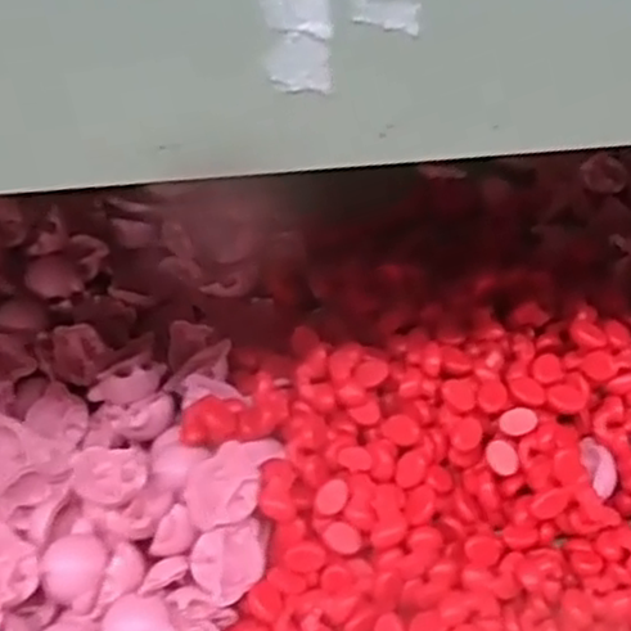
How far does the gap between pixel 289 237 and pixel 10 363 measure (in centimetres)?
16.1

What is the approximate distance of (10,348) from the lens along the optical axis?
18.59 inches

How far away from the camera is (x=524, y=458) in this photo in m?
0.38

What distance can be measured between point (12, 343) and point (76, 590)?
15.5 cm

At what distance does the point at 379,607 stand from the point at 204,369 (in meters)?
0.14

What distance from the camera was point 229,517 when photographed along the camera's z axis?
1.205ft

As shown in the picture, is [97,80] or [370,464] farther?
[370,464]

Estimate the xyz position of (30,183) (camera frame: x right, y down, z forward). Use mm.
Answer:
(-79, -36, 262)

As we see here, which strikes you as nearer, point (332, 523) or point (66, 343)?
point (332, 523)

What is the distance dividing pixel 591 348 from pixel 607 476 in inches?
2.25

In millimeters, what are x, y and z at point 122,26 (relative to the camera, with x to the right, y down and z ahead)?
(-46, -70, 229)

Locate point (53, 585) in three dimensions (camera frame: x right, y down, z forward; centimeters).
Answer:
(-10.4, 10.8, 36.6)

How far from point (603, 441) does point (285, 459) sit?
0.14 metres

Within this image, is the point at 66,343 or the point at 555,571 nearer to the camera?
the point at 555,571

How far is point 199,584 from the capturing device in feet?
1.18

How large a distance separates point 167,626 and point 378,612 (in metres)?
0.08

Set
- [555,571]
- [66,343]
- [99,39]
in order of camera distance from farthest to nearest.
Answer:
[66,343], [555,571], [99,39]

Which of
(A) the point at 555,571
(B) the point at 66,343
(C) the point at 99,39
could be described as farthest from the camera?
(B) the point at 66,343

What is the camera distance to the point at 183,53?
23.5 centimetres

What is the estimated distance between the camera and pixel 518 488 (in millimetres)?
383

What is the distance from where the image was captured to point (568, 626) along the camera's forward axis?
14.08 inches

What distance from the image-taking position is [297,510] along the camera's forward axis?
37.3 centimetres

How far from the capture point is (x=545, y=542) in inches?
14.83
